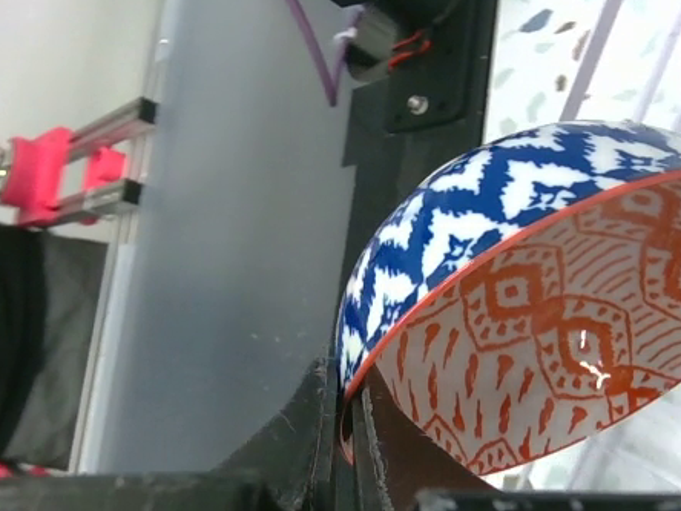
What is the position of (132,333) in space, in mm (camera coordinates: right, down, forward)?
(-243, 92, 705)

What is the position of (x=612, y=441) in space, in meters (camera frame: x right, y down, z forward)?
(0.137, 0.093, 0.292)

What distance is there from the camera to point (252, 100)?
2.052 feet

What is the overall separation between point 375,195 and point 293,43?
22.0 centimetres

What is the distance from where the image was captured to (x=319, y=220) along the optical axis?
19.63 inches

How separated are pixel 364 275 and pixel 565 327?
8.9cm

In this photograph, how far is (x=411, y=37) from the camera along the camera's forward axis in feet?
1.476

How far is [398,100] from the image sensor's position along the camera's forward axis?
0.453 meters

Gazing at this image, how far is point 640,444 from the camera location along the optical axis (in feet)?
0.926

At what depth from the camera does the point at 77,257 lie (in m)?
0.983

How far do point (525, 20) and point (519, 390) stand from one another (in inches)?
11.45

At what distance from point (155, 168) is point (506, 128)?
1.626ft

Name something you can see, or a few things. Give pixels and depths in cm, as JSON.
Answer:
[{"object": "blue-patterned bowl", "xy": [569, 278], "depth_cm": 18.1}]

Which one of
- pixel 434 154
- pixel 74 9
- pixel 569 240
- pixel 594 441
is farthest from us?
pixel 74 9

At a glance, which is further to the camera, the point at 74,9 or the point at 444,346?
the point at 74,9

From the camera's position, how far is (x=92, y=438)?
72.1 centimetres

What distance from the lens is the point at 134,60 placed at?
2.209 m

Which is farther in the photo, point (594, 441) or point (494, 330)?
point (594, 441)
